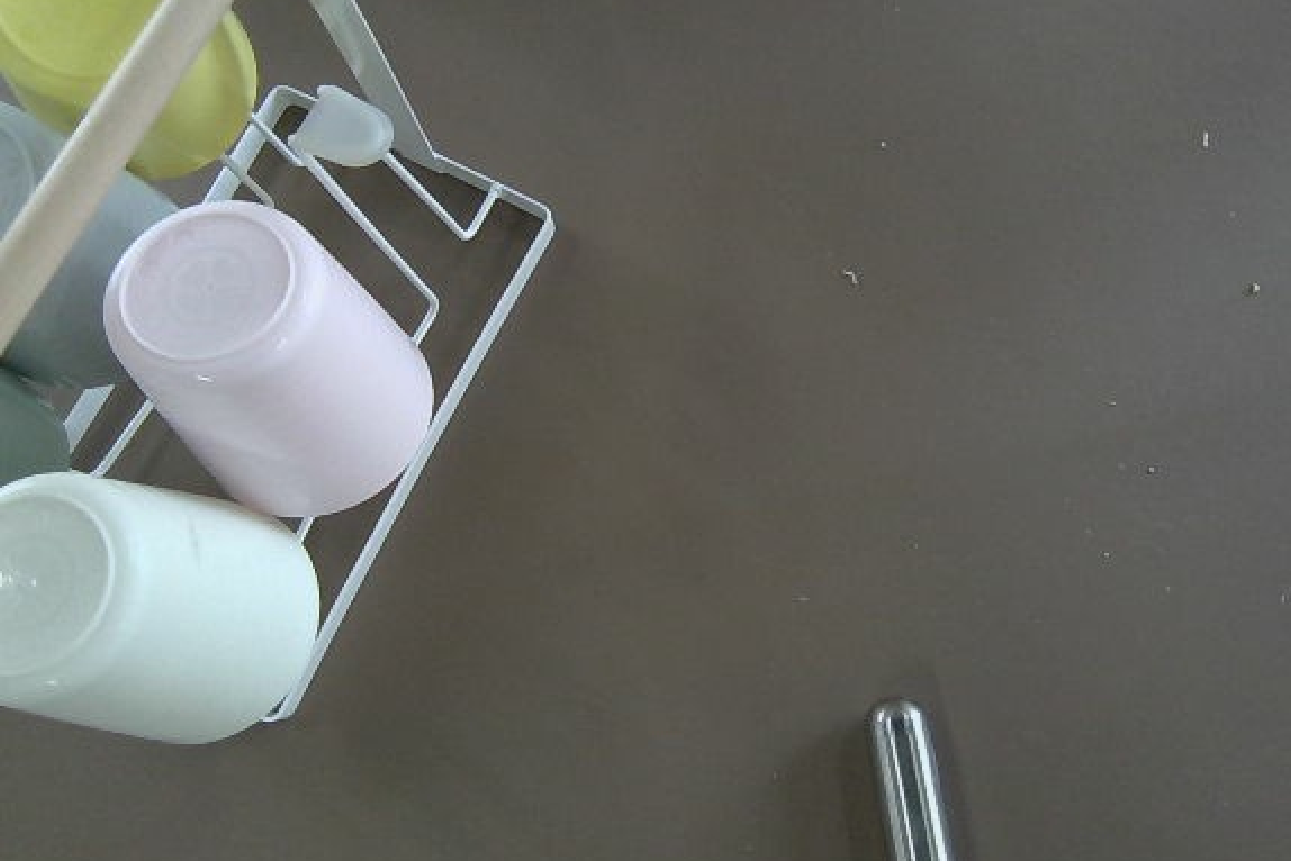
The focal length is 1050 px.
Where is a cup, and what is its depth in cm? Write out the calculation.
Pixel: (158, 608)
Edges: (126, 734), (170, 493)
Span in pixels = √((170 − 126)² + (734 − 493)²) = 245 px
Actual span ≈ 6.5 cm
Distance from the camera = focal length × actual span / span in pixels = 1050 × 6.5 / 245 = 27.9 cm
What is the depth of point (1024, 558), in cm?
43.0
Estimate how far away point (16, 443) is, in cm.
32.5
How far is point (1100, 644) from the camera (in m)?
0.42
